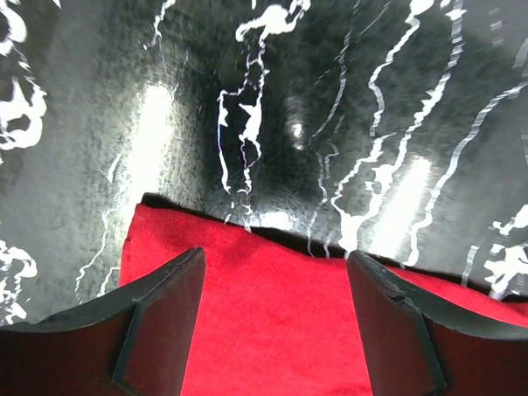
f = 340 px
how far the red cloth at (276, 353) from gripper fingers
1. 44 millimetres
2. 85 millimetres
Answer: 2
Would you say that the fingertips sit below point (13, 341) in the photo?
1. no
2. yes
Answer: 1
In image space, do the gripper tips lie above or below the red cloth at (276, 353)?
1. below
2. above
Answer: 2
